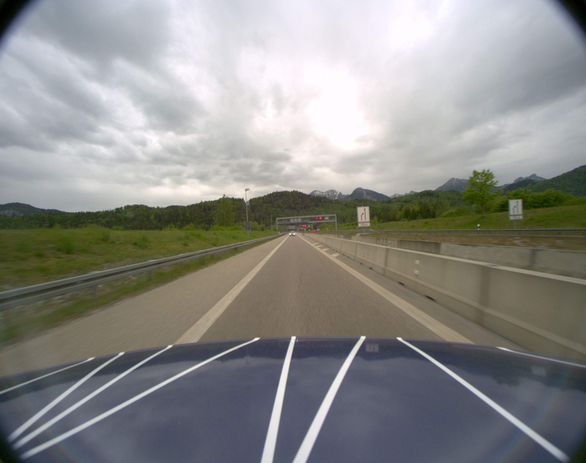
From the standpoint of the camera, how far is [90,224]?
19.5m

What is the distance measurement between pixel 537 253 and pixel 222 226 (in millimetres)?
49754

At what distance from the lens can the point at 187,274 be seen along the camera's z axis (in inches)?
340

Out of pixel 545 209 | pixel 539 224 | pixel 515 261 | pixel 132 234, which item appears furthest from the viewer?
pixel 545 209

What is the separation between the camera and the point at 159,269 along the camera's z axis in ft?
23.4

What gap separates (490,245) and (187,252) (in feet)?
60.4

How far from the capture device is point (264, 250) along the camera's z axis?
1880 centimetres

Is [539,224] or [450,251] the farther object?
[539,224]

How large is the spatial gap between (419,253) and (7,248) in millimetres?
18298

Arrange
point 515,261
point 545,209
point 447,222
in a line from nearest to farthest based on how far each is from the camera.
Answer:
point 515,261 → point 545,209 → point 447,222

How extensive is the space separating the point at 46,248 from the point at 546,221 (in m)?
38.5

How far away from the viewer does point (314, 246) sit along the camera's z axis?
2059 centimetres

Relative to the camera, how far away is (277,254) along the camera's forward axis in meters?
15.3

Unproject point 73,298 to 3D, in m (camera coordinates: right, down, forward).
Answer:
(-4.63, 1.35, 4.32)

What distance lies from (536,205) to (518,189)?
12.8 feet

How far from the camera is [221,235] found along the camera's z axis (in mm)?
31950

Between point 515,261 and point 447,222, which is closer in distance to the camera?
point 515,261

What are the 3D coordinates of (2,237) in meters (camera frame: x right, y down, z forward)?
(-12.82, 0.17, 9.04)

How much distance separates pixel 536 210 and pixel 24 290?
41.5 meters

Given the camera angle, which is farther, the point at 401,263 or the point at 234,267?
the point at 234,267

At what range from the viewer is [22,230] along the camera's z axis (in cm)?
1040

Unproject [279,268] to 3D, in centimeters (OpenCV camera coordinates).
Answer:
(-66, 158, 939)

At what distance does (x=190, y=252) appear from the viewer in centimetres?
1656
